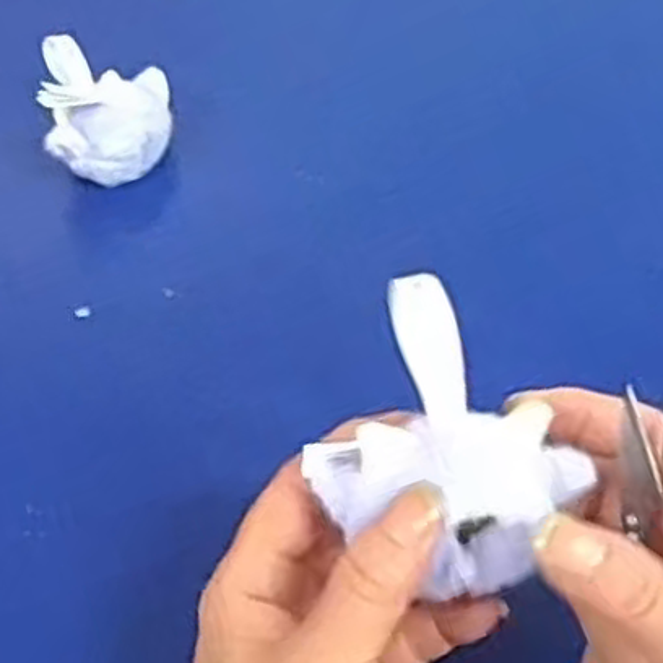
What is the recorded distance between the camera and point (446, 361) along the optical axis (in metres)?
0.303

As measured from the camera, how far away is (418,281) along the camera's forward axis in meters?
0.304

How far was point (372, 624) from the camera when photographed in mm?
277

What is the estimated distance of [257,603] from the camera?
300 millimetres

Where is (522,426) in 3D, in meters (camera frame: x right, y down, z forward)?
(0.053, 0.026, 0.308)

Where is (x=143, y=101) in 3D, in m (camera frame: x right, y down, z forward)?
(-0.095, -0.116, 0.525)

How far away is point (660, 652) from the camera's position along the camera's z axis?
278mm

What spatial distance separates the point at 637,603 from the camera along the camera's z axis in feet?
0.912

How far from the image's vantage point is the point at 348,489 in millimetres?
301

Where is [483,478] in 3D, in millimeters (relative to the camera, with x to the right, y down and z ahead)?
(41, 40, 303)

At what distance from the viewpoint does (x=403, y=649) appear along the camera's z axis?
0.329 metres

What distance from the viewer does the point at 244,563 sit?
309 mm
